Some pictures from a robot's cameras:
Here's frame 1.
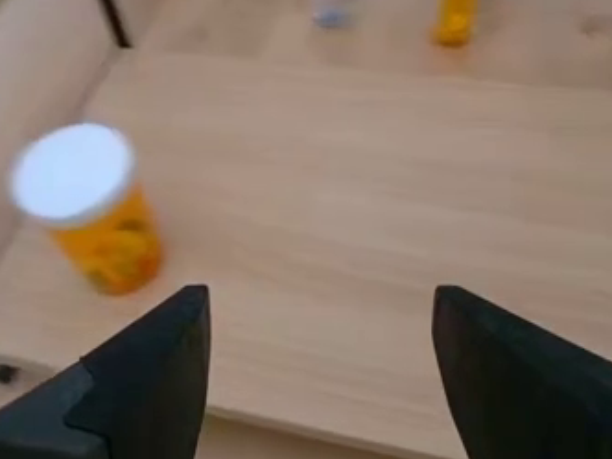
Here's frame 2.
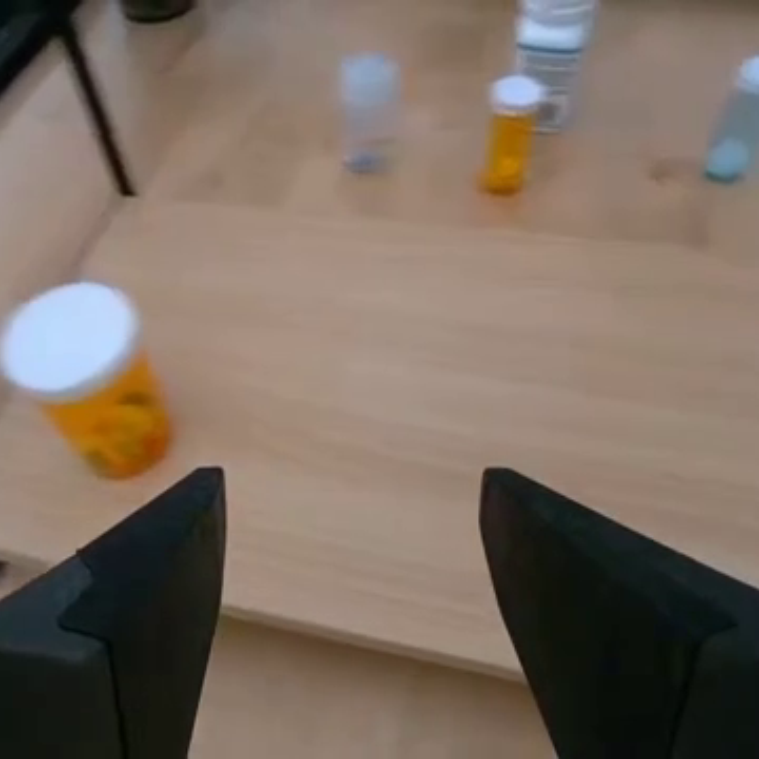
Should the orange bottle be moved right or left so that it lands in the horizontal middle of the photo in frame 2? right
